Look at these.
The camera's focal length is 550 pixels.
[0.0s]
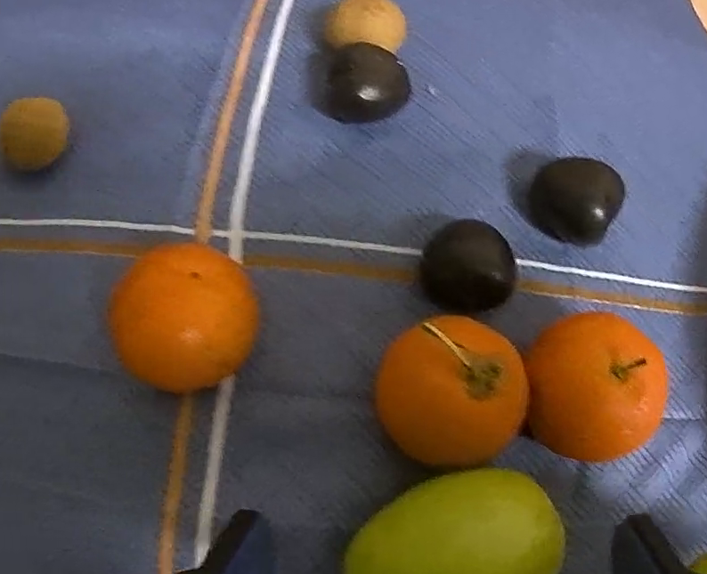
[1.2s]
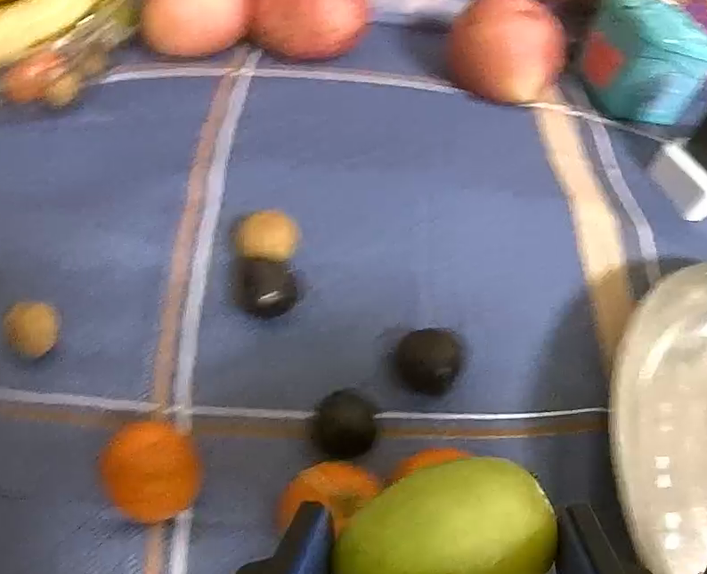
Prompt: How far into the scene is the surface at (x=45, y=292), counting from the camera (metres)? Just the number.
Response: 0.231

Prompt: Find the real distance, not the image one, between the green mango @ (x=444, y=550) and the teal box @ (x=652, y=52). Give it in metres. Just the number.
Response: 0.354

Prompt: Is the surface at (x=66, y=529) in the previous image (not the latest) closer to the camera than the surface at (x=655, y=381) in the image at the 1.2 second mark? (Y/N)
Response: Y

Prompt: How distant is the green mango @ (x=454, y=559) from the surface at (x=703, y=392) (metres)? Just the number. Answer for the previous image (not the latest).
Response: 0.108

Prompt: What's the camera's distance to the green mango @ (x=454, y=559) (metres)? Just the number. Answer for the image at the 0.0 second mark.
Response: 0.099

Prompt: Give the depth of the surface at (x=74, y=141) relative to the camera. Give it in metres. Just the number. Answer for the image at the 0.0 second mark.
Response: 0.162

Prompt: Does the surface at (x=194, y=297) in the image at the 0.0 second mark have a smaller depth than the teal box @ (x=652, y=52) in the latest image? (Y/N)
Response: Y

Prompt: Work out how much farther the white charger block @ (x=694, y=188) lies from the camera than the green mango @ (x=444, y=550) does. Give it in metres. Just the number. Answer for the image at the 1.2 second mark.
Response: 0.207

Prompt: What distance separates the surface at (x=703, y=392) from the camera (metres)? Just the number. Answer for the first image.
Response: 0.148

